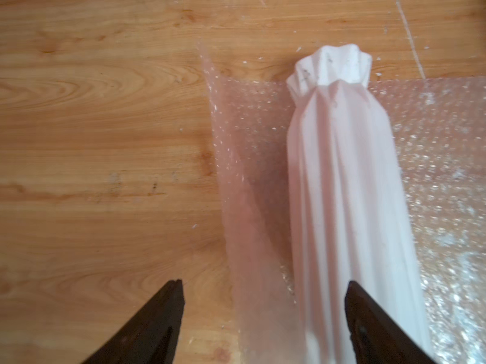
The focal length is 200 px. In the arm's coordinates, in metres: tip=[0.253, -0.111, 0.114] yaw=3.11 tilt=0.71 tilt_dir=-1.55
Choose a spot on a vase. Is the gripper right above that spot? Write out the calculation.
Vase: at (346, 188)
Spot straight below the gripper: (267, 260)
Gap right in the image ≈ 0.049 m
Gap up in the image ≈ 0.049 m
Image right, in the arm's axes = (cos(yaw), sin(yaw)) = (cos(3.11), sin(3.11)) = (-1.000, 0.032)
Image up, in the arm's axes = (-sin(yaw), cos(yaw)) = (-0.032, -1.000)
Move = gap right × image right + gap up × image up = 0.049 × (-1.000, 0.032) + 0.049 × (-0.032, -1.000) = (-0.051, -0.047) m
Goal = tip + move = (0.253, -0.111) + (-0.051, -0.047) = (0.202, -0.158) m
Distance to move = √((-0.051)² + (-0.047)²) = 0.069 m
Lined up (within 0.02 m)? 0.069 ≥ 0.02, so no
